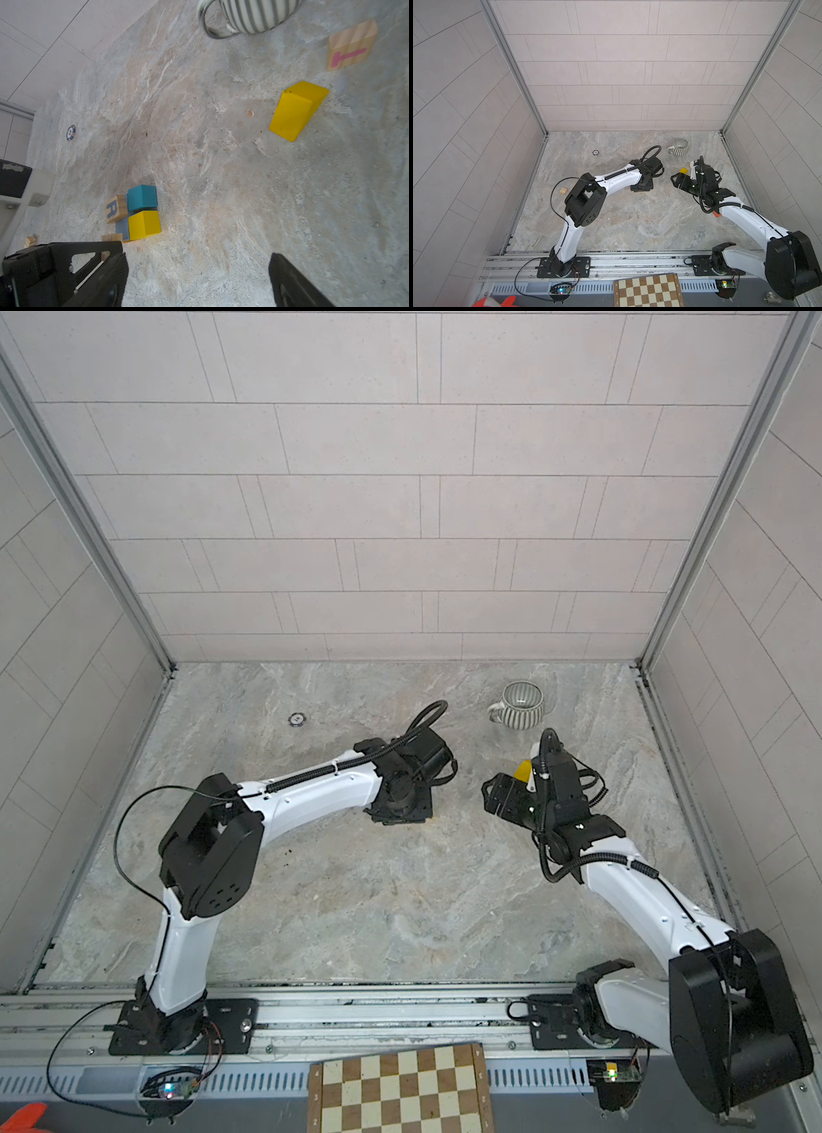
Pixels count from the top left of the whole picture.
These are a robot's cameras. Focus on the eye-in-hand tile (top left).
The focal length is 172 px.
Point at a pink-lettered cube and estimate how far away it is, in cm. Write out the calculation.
Pixel: (351, 46)
Edge pixels: (344, 29), (358, 63)
Size in pixels = sqrt((358 - 344)**2 + (63 - 29)**2) = 37 px
Real size ~ 3.3 cm
Distance from the camera = focal length * real size / size in pixels = 172 * 3.3 / 37 = 15.3 cm
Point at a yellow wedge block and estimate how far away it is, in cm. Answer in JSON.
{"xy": [296, 112], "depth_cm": 16.4}
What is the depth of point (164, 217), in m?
0.25
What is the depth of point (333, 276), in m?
0.14
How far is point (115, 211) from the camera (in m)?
0.24
